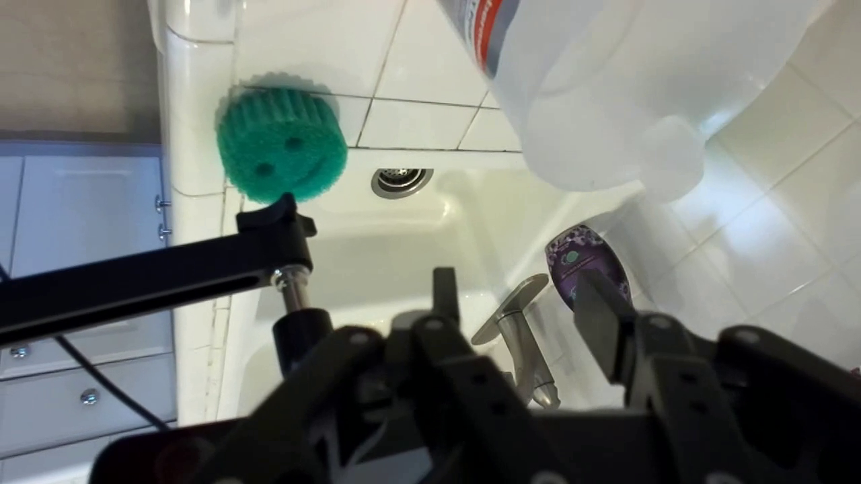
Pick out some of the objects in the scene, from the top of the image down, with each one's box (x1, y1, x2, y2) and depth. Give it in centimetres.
- green smiley sponge: [217, 88, 348, 204], 37.7 cm
- white cabinet: [0, 157, 172, 378], 127.2 cm
- white cabinet: [0, 157, 23, 272], 129.8 cm
- white sink: [218, 163, 640, 418], 90.7 cm
- metal sink drain: [371, 168, 433, 200], 85.7 cm
- purple soap bottle: [545, 225, 632, 309], 74.7 cm
- metal faucet: [471, 274, 560, 409], 85.0 cm
- white cabinet: [0, 354, 176, 457], 94.6 cm

